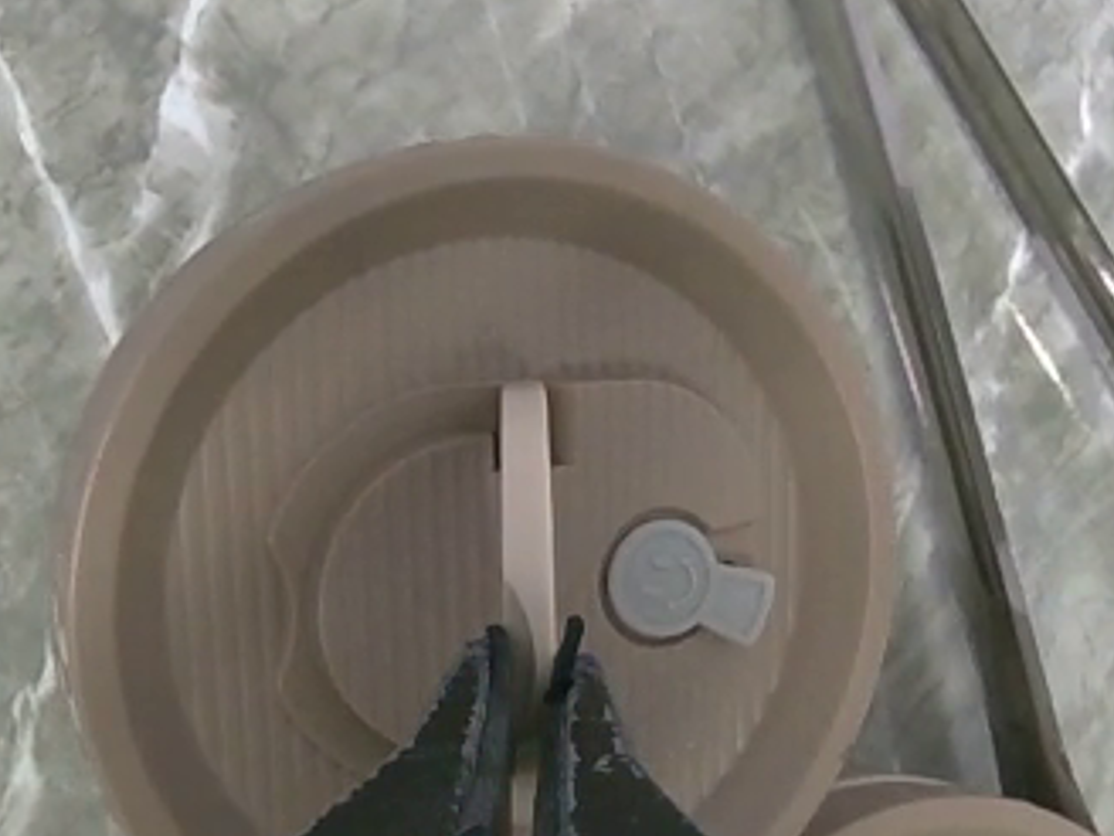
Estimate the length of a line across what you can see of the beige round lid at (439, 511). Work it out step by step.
Real size: about 10.7 cm
Opposite edges: (61, 521), (889, 501)
Apparent size = sqrt((889 - 61)^2 + (521 - 501)^2) = 828 px
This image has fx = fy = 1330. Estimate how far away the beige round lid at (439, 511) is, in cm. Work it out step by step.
Depth = focal length * real size / apparent size = 1330 * 10.7 / 828 = 17.2 cm
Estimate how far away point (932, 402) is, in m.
0.29
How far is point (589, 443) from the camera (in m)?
0.18
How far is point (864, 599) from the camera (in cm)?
18.5
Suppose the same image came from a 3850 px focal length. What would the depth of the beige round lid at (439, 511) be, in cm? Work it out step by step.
Depth = focal length * real size / apparent size = 3850 * 10.7 / 828 = 49.8 cm
